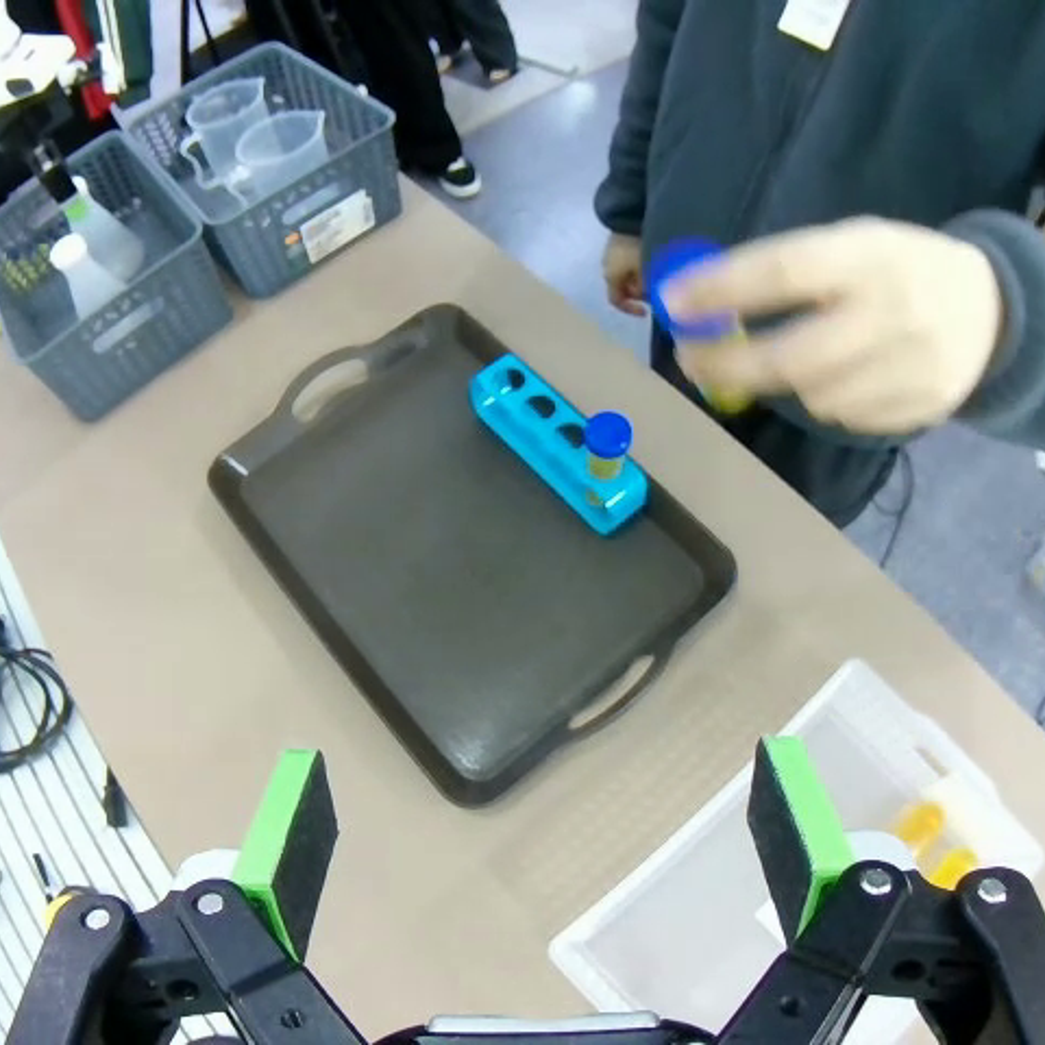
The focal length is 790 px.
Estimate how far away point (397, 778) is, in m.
0.573
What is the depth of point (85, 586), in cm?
65.8
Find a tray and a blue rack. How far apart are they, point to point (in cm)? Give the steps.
Tray: at (493, 625), depth ≈ 61.5 cm
Blue rack: at (517, 403), depth ≈ 63.7 cm
Offset in the image plane ≈ 17.9 cm
Depth offset = 63.7 - 61.5 = 2.2 cm
Total distance = √(offset in the image plane² + depth offset²) = √(17.9² + 2.2²) = 18.0 cm
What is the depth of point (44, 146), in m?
0.606
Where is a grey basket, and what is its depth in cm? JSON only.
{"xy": [255, 240], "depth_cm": 71.3}
